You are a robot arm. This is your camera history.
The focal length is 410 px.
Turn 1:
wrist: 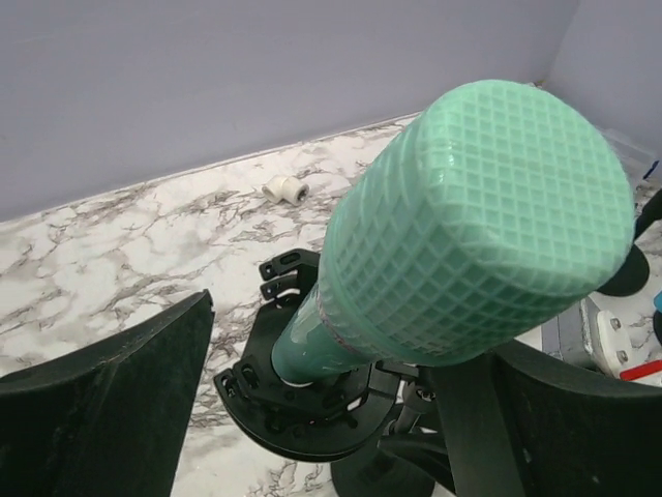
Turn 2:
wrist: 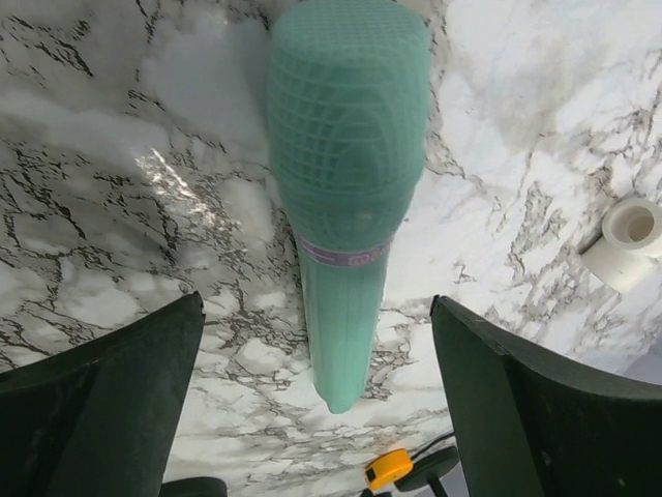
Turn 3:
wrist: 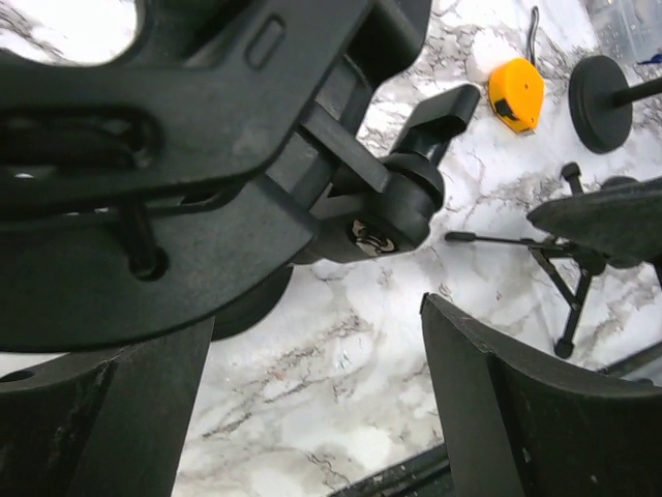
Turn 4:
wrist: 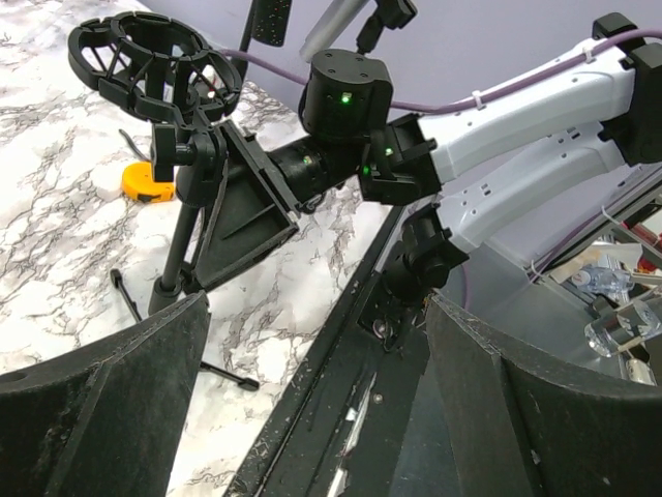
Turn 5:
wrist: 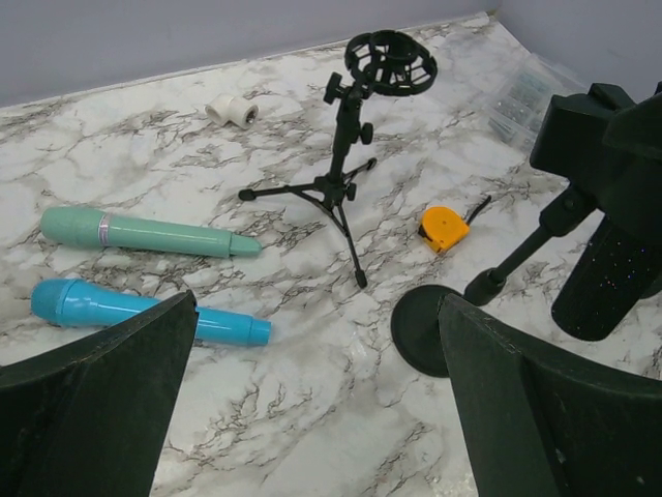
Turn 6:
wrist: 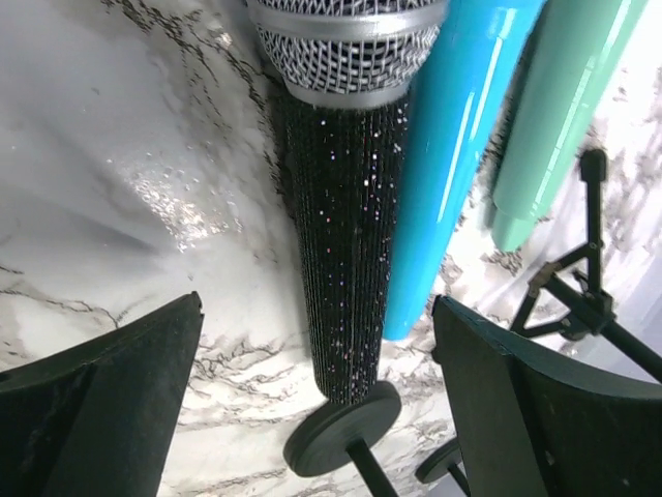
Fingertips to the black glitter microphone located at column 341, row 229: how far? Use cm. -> Distance is 3 centimetres.
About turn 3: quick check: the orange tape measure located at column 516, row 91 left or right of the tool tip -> For the orange tape measure located at column 516, row 91, it's right.
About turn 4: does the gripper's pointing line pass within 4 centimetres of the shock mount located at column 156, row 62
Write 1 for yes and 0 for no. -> 0
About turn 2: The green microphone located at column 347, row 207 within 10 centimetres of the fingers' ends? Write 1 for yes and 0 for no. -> 1
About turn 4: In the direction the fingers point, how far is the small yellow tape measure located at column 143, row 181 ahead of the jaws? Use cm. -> Around 31 centimetres forward.
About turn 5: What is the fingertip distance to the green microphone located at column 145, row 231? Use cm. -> 37 centimetres in a straight line.
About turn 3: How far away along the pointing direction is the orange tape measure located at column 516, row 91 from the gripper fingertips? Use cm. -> Close to 26 centimetres.
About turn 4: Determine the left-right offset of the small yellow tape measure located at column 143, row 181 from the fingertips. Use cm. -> For the small yellow tape measure located at column 143, row 181: 23 centimetres to the left.
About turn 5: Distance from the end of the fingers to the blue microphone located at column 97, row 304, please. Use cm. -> 34 centimetres away.
